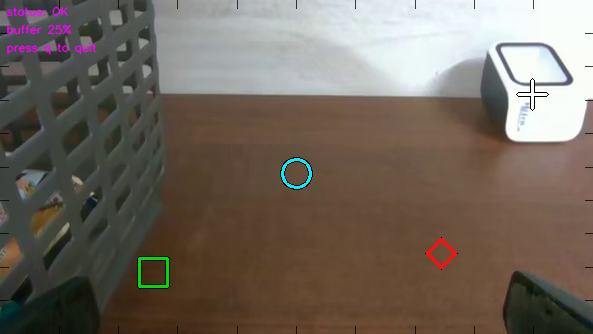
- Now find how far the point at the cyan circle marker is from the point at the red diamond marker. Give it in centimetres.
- The 3D distance between the point at the red diamond marker and the point at the cyan circle marker comes to 16.9 cm.
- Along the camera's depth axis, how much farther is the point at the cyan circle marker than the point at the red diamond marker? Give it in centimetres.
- The additional distance from the camera to the point at the cyan circle marker, beyond the point at the red diamond marker, is 10.1 cm.
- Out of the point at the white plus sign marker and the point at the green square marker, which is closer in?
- From the camera's viewpoint, the closer of the point at the white plus sign marker and the point at the green square marker is the point at the green square marker.
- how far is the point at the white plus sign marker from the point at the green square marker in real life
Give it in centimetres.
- Between the point at the green square marker and the point at the white plus sign marker, the distance is 43.3 cm.
